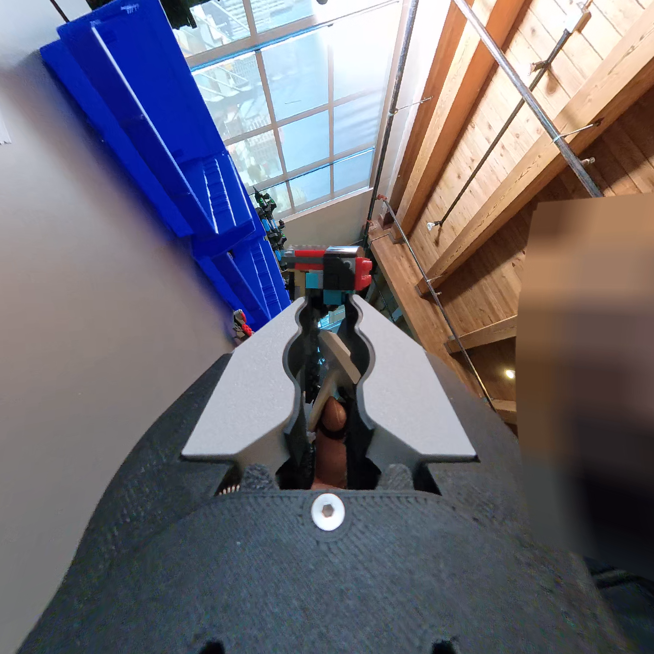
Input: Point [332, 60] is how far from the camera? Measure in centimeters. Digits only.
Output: 267.0
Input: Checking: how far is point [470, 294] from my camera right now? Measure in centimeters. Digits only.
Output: 423.2
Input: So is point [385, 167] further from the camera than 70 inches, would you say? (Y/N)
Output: Y
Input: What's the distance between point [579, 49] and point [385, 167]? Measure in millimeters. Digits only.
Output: 2499
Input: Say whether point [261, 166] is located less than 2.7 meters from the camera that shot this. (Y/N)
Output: N
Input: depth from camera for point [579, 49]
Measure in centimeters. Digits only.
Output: 194.9
